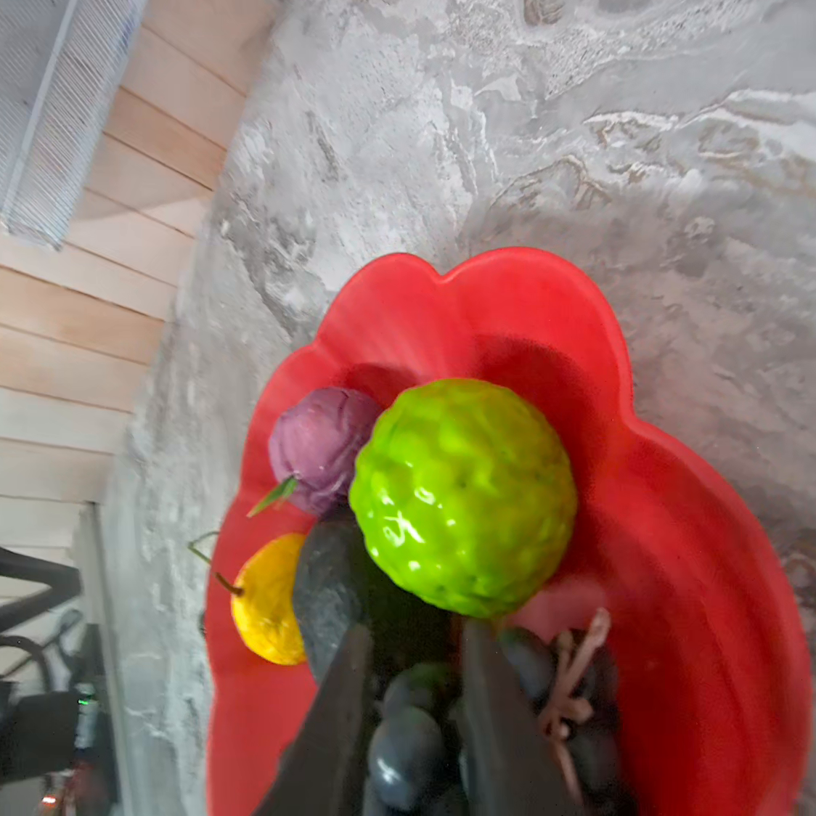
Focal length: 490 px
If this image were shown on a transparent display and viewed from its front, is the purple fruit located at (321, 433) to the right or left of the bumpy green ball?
left
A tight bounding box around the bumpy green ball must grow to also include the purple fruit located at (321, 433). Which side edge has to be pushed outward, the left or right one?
left
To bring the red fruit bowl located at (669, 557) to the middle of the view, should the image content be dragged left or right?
left
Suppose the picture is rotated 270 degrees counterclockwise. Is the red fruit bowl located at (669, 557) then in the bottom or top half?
bottom
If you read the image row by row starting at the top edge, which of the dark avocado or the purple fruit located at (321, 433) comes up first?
the purple fruit
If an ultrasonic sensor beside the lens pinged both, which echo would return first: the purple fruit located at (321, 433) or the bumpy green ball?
the bumpy green ball
